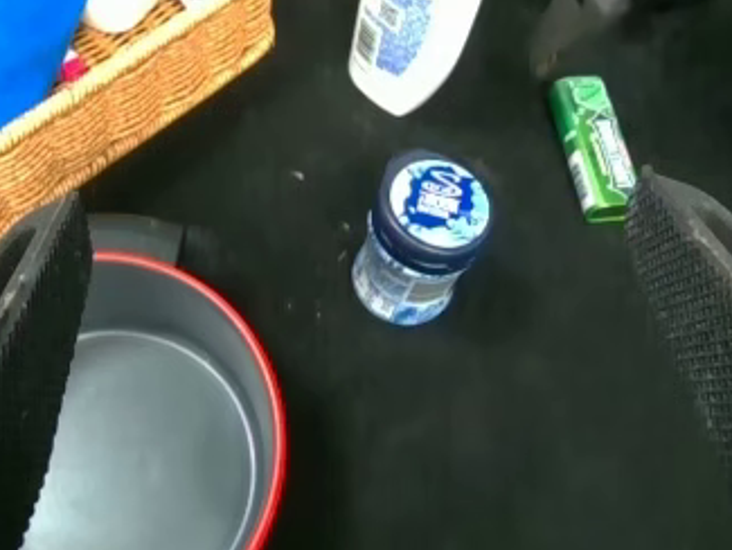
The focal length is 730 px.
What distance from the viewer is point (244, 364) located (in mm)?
300

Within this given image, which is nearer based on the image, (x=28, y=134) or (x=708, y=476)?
(x=28, y=134)

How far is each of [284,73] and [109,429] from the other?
21.2cm

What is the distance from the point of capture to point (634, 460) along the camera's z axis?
1.130 feet

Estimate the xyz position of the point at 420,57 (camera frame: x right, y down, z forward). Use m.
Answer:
(0.026, -0.107, 0.356)

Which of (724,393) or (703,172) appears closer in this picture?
(724,393)

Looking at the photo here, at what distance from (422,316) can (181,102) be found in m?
0.166

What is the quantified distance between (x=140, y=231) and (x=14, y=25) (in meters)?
0.136

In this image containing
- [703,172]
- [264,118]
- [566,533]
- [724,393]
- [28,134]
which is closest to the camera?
[724,393]

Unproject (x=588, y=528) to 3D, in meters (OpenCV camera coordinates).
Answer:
(0.094, 0.108, 0.328)

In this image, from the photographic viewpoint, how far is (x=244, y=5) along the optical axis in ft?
1.168

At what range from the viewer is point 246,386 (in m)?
0.309

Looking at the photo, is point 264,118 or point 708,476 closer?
point 708,476

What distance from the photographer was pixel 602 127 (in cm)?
39.3

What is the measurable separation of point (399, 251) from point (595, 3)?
14.6 centimetres

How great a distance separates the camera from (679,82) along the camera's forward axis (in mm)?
441

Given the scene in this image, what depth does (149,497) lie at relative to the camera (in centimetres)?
30.3

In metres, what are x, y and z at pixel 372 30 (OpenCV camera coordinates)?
(0.003, -0.123, 0.360)

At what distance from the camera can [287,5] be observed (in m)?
0.421

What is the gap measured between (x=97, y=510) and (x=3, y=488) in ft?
0.767

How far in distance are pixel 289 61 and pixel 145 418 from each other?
211 mm

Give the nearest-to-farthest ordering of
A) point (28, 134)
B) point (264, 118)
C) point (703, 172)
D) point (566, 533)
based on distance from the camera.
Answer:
point (28, 134) → point (566, 533) → point (264, 118) → point (703, 172)

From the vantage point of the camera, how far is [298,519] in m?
0.309
